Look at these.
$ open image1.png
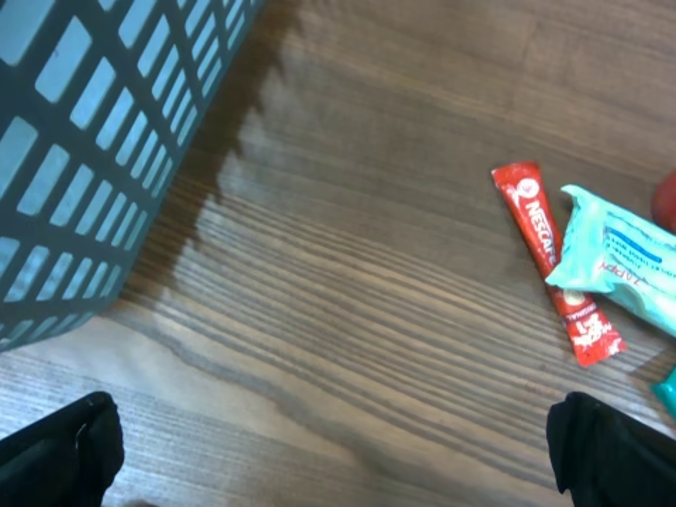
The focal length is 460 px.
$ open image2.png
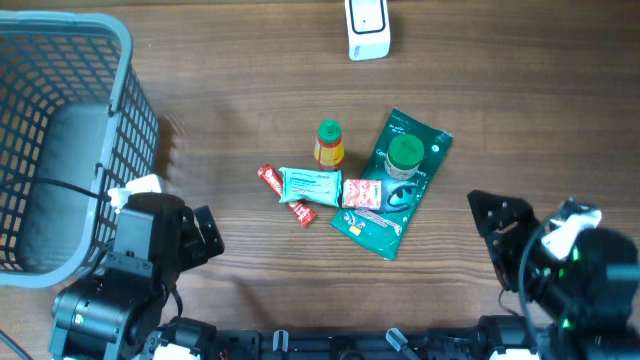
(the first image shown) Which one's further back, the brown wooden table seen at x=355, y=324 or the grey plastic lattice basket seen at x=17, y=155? The brown wooden table.
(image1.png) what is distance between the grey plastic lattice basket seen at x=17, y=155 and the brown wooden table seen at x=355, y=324 9.0 inches.
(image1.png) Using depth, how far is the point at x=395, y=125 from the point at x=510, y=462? 10.2 inches.
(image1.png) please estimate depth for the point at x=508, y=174 13.4 inches.
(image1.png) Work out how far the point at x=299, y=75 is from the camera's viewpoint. 13.9 inches.
